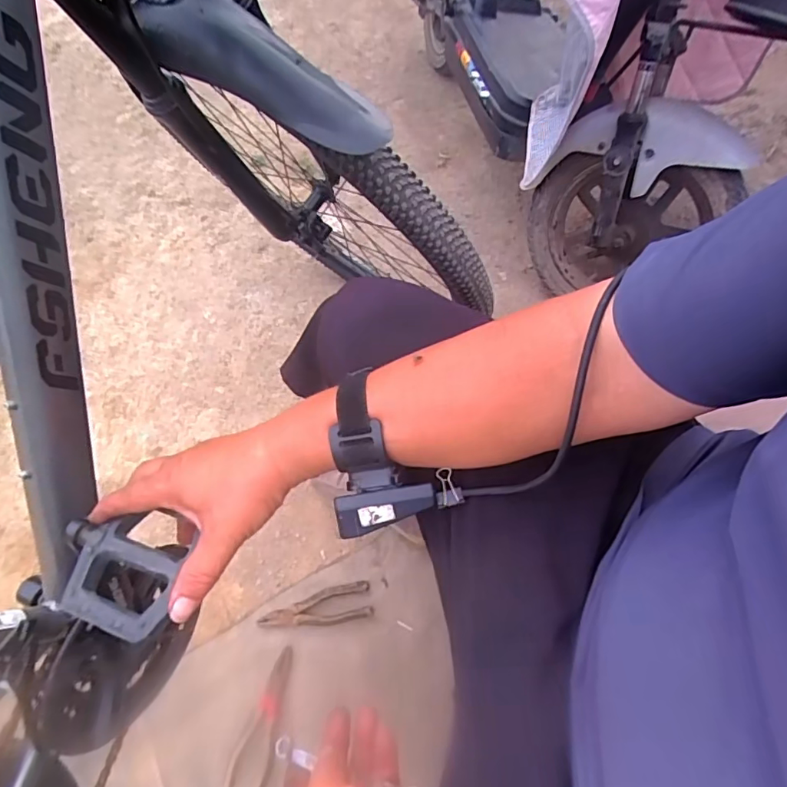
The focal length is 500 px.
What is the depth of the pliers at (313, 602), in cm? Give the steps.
Edges: (258, 619), (368, 593)
True size across the line of sight: about 16.9 cm
Size in the image = sqrt((368 - 258)^2 + (619 - 593)^2) = 113 px
Distance from the camera = focal length * true size / size in the image = 500 * 16.9 / 113 = 74.8 cm
